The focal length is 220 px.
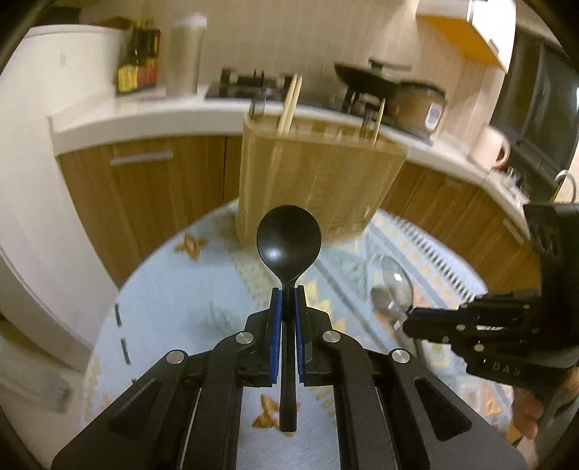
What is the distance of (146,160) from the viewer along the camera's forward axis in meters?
0.357

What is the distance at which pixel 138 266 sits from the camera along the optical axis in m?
0.553

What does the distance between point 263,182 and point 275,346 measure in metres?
0.151

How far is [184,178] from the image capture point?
16.47 inches

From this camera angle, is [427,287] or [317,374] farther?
[427,287]

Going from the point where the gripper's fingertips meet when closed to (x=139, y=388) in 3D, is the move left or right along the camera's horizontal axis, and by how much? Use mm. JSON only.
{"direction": "left", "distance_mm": 47}

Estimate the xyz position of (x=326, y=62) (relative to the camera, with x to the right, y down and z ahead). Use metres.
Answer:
(0.167, -0.809, 0.761)

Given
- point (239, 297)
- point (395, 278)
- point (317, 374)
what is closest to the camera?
point (317, 374)

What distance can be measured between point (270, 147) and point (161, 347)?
204 mm

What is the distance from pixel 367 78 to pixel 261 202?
67.7 centimetres

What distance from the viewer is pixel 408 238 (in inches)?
13.72

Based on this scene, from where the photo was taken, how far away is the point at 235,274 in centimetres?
23.9

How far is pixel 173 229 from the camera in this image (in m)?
0.500

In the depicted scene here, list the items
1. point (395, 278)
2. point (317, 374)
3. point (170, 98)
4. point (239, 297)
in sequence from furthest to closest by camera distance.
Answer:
1. point (170, 98)
2. point (395, 278)
3. point (239, 297)
4. point (317, 374)

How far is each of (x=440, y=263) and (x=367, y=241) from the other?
152 mm

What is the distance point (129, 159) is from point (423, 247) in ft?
1.902

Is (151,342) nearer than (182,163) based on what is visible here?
Yes

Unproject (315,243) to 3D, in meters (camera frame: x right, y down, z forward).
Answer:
(0.016, 0.002, 0.133)

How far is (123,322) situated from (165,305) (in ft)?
0.174

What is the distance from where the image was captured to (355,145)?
0.189m

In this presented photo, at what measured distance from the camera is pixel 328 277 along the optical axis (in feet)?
0.854

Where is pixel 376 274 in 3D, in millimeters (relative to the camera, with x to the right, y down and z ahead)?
(116, 46, 278)

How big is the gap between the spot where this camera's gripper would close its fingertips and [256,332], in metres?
0.046

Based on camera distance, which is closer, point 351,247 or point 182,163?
point 351,247

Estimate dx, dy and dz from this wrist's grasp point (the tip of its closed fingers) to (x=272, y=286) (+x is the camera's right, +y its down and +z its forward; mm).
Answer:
(-18, 15, 108)

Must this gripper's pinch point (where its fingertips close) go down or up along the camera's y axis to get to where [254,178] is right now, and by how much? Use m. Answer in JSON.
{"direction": "up", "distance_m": 0.091}

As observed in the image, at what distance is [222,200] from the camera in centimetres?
48.9
